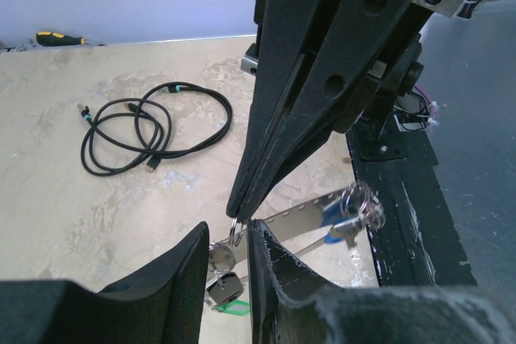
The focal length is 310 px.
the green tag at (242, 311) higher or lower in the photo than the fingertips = lower
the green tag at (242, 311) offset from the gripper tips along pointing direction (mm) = 42
